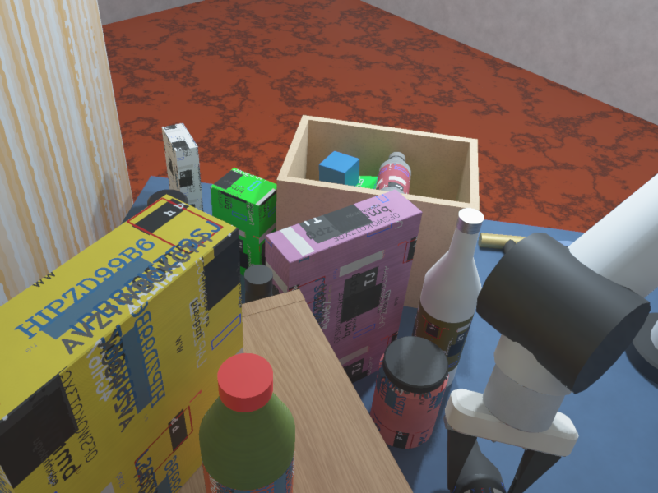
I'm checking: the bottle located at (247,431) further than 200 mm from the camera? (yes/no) yes
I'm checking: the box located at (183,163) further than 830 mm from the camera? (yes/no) yes
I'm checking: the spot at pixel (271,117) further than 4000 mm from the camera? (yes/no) no
